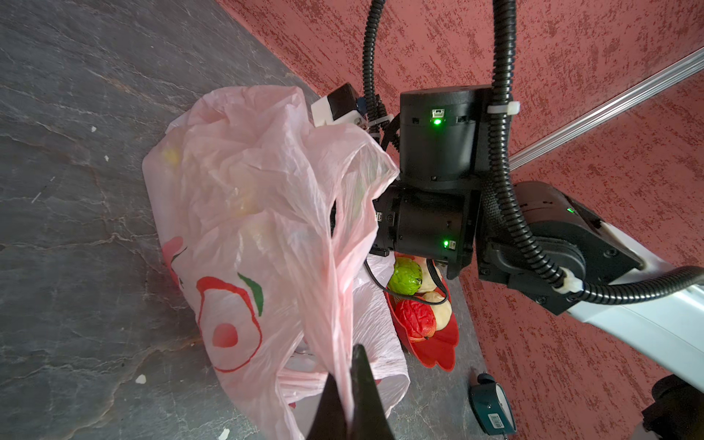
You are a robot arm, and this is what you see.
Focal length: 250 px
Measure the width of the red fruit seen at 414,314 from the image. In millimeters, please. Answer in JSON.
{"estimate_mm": 58}
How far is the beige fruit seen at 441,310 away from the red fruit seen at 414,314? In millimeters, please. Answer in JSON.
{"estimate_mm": 77}
